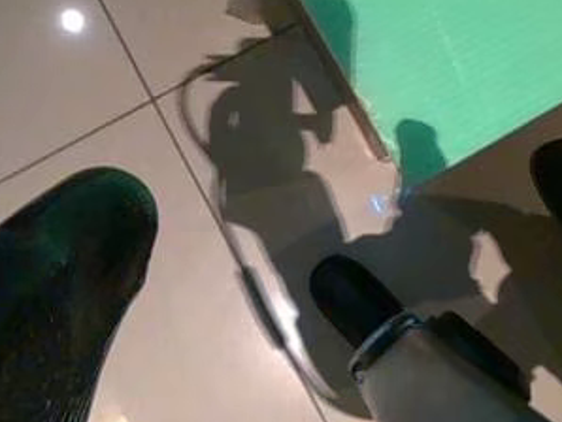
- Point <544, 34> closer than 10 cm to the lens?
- No
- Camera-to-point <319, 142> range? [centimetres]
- 76.5 cm
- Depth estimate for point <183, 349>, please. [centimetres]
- 76.2 cm
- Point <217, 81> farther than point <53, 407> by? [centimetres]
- 68.9 cm
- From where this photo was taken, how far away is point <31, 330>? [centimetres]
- 7.2 cm
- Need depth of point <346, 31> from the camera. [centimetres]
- 27.1 cm
